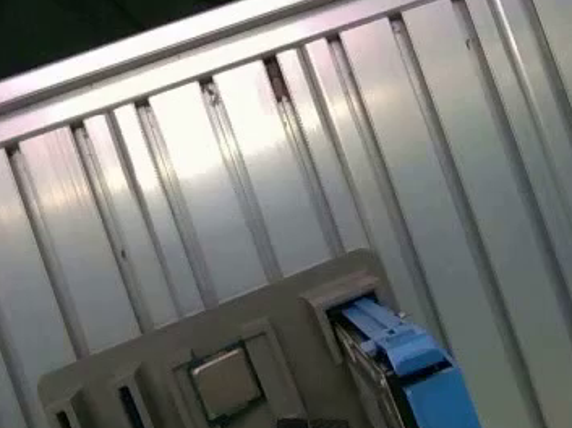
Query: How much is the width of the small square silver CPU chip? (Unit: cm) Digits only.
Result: 3.1
